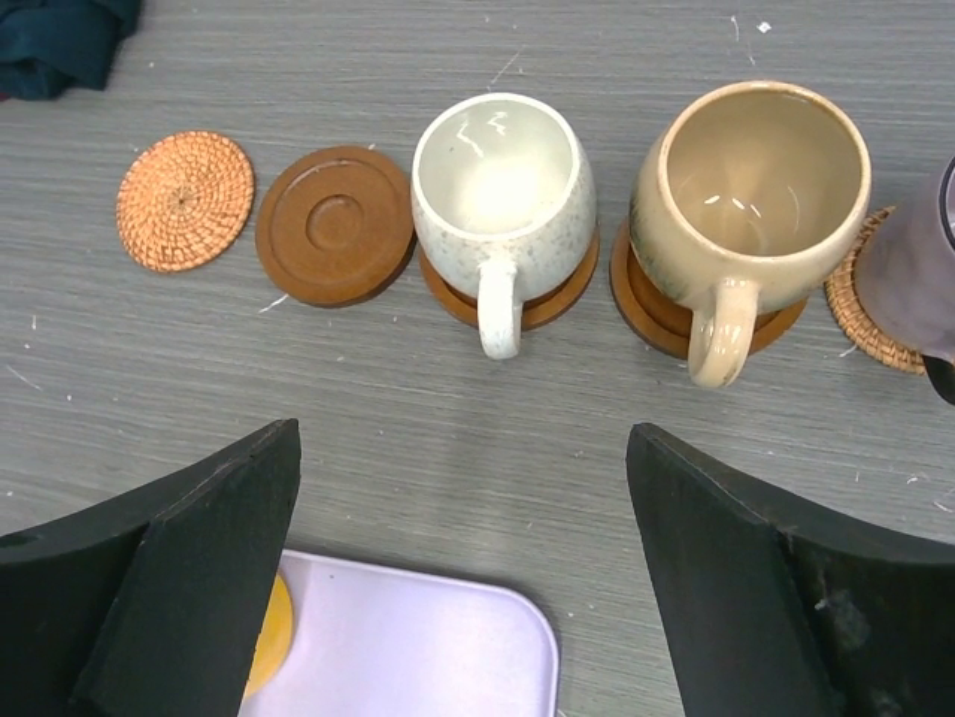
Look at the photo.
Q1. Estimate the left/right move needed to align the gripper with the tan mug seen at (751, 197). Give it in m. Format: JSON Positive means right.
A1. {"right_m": 0.142}

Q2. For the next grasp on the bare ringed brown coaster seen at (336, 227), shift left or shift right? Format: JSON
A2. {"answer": "left"}

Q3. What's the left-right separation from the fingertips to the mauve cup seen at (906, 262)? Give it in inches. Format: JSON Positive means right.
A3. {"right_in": 7.7}

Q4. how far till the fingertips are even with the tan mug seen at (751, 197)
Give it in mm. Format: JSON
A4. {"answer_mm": 168}

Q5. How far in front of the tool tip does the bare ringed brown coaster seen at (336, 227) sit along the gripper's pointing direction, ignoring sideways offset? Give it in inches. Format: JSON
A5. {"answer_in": 9.1}

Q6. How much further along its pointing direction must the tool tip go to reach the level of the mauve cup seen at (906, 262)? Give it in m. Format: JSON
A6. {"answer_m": 0.118}

